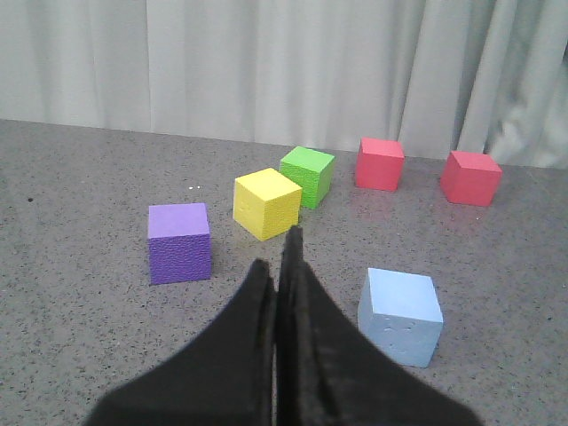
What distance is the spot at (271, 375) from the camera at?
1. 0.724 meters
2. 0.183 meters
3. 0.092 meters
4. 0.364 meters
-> 3
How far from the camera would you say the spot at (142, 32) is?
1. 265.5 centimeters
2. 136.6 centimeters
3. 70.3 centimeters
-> 3
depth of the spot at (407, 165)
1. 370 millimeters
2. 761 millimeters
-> 2
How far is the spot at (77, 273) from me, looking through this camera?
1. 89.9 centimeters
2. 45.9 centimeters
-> 2
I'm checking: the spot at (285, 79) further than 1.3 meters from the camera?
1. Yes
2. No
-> 2
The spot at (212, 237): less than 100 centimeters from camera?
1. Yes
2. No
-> 1
